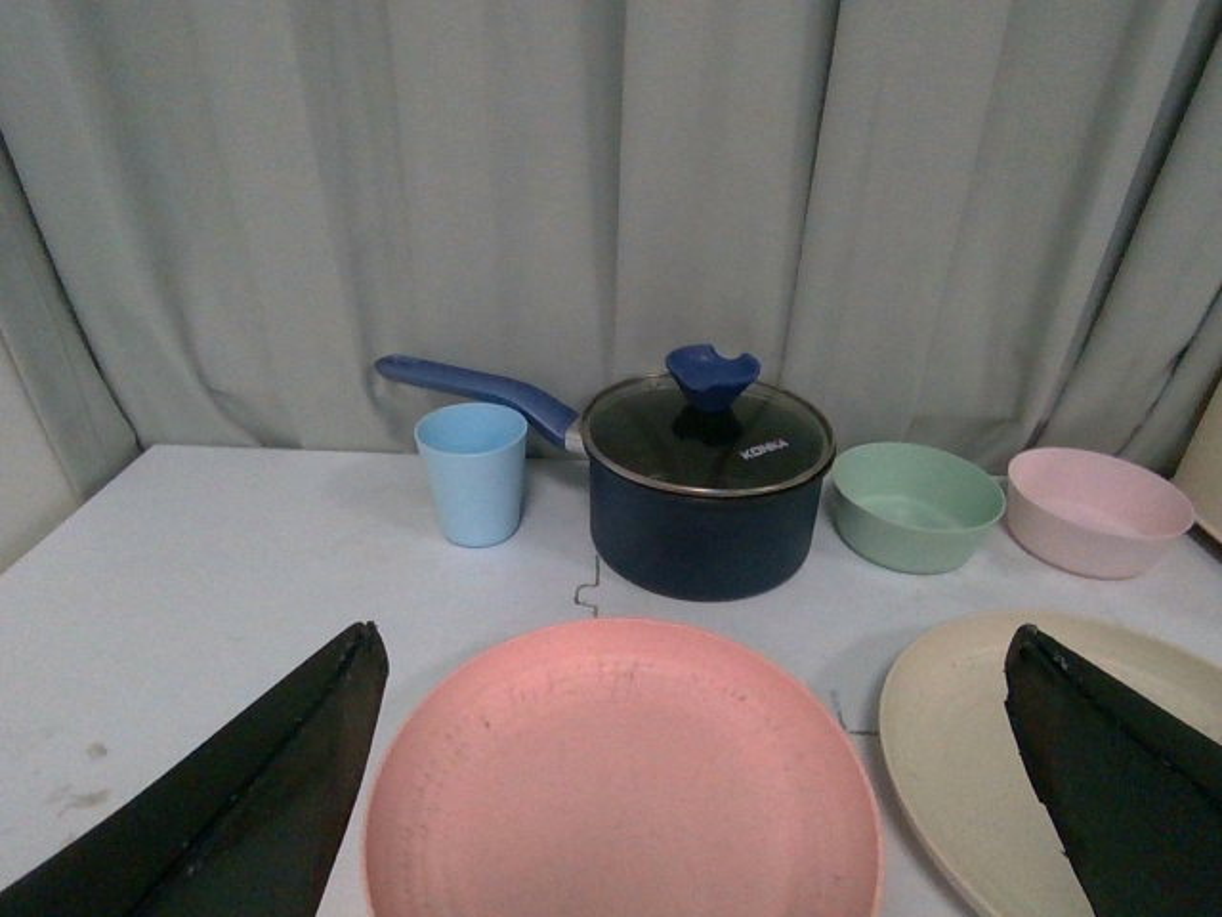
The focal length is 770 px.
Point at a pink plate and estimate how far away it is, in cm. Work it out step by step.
Pixel: (608, 765)
Endpoints: (380, 767), (862, 767)
Apparent size = 862 − 380 = 482 px
Physical size ≈ 22.6 cm
Depth = focal length × physical size ÷ apparent size = 770 × 22.6 ÷ 482 = 36.1 cm
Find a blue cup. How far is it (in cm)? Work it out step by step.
Pixel: (489, 488)
Endpoints: (470, 404), (470, 545)
Apparent size = 545 − 404 = 141 px
Physical size ≈ 10.2 cm
Depth = focal length × physical size ÷ apparent size = 770 × 10.2 ÷ 141 = 55.7 cm
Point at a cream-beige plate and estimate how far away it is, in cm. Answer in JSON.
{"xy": [944, 673], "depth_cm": 43.4}
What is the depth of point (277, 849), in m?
0.076
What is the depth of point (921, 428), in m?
0.619
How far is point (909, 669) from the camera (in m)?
0.427
